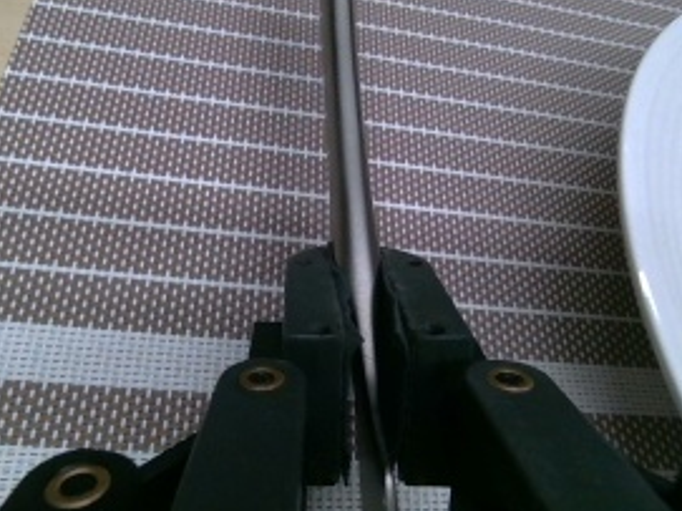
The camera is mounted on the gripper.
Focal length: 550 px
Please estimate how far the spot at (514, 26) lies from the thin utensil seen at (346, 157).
4.4 inches
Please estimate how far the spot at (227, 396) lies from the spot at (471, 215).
3.6 inches
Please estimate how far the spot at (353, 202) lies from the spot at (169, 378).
1.9 inches
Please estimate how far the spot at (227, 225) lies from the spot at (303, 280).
1.6 inches
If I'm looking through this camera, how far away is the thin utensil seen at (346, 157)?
4.1 inches
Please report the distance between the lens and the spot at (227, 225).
4.8 inches
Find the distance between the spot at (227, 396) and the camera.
2.6 inches
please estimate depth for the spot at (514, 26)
7.2 inches
